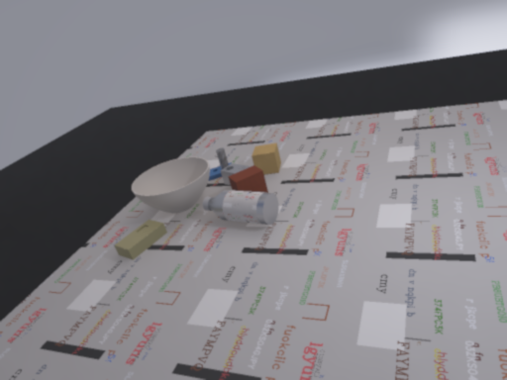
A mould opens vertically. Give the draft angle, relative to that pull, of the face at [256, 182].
0 degrees

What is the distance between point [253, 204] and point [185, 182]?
11.4 inches

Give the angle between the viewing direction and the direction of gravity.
63 degrees

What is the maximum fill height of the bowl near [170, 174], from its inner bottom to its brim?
2.9 inches

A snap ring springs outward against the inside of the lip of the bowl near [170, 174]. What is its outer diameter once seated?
7.0 inches

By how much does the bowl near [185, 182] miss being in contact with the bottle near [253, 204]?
1.2 inches

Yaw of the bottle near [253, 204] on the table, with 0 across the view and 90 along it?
29 degrees

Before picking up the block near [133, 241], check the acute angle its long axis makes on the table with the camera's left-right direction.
54 degrees

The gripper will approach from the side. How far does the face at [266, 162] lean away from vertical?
0 degrees

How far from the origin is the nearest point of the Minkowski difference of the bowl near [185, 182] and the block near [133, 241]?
1.1 inches

